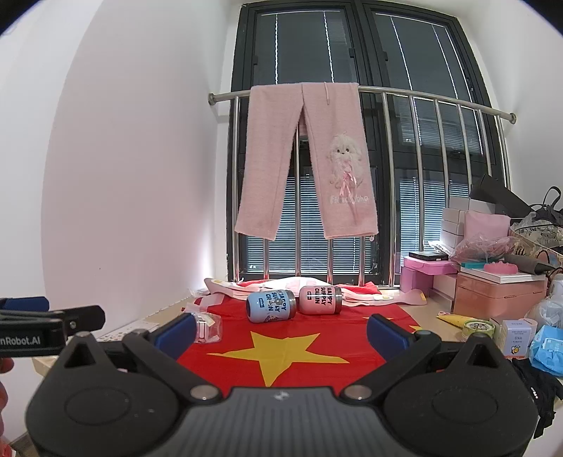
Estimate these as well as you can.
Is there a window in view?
Yes
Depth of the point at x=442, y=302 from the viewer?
Approx. 72.6 cm
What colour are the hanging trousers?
Pink
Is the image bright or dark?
Bright
